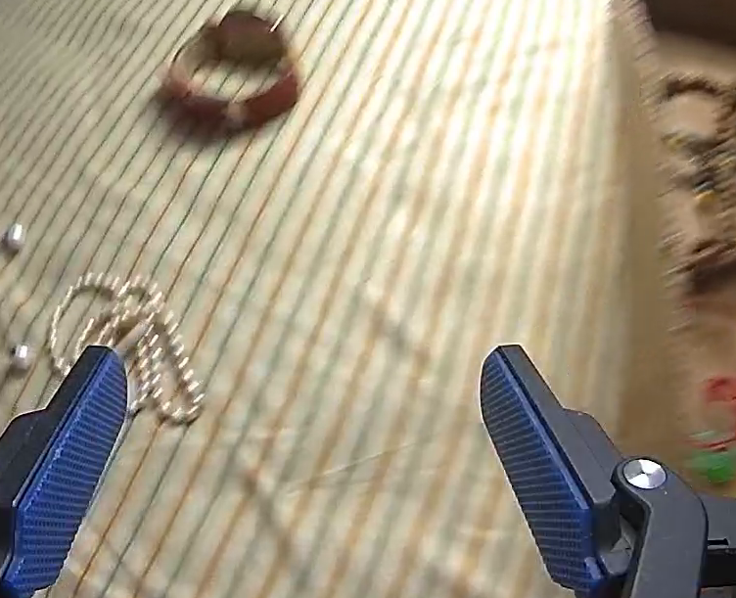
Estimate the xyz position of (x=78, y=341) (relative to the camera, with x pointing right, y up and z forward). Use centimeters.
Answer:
(-10.5, -1.8, 20.4)

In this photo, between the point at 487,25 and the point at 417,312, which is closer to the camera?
the point at 417,312

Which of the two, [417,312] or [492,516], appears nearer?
[492,516]

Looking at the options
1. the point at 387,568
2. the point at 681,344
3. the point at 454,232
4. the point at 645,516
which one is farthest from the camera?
the point at 454,232

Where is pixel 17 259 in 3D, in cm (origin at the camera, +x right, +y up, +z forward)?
(-14.4, 1.2, 21.9)

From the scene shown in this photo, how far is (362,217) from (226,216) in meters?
0.05

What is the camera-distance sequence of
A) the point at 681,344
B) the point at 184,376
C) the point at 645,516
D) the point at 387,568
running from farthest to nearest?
1. the point at 184,376
2. the point at 387,568
3. the point at 681,344
4. the point at 645,516

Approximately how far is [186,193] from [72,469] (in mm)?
161

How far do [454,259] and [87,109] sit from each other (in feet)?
0.59

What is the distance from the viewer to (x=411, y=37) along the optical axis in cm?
26.4

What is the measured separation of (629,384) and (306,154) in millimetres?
151

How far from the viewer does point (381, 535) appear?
18.2cm

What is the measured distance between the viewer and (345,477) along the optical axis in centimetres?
18.9

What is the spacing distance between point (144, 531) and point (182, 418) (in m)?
0.04

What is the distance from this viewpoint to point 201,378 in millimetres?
201

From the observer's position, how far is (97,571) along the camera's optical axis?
6.85 inches

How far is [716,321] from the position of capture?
0.20m

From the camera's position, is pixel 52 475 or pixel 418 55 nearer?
pixel 52 475

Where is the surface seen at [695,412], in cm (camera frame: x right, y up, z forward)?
(11.5, -4.4, 18.7)

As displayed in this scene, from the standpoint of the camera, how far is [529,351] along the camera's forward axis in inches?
8.04

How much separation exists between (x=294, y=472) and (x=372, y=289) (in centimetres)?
6.9

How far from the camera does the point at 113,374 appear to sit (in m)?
0.11

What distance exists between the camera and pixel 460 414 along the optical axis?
19.7cm
